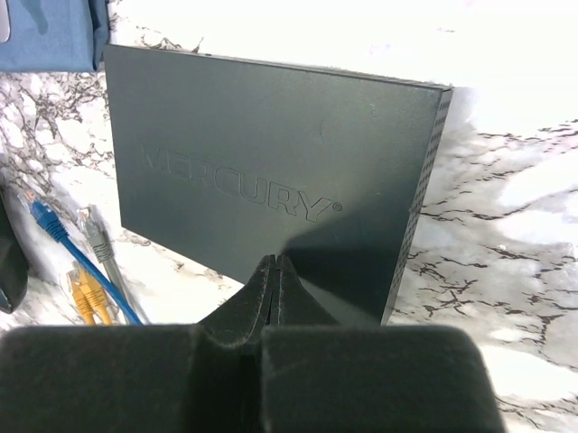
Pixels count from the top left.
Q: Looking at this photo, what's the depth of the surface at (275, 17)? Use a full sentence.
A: The distance between the lens and the surface at (275, 17) is 14.6 cm.
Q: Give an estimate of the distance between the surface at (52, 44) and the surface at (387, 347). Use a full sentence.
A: Measured in 3D, the distance from the surface at (52, 44) to the surface at (387, 347) is 25.2 cm.
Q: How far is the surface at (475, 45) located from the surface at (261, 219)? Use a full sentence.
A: The Euclidean distance from the surface at (475, 45) to the surface at (261, 219) measures 9.9 cm.
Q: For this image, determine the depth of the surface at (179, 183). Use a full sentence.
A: The surface at (179, 183) sits 17.0 cm from the camera.
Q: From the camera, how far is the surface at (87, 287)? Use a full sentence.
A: Looking through the camera, the surface at (87, 287) is about 29.2 cm away.
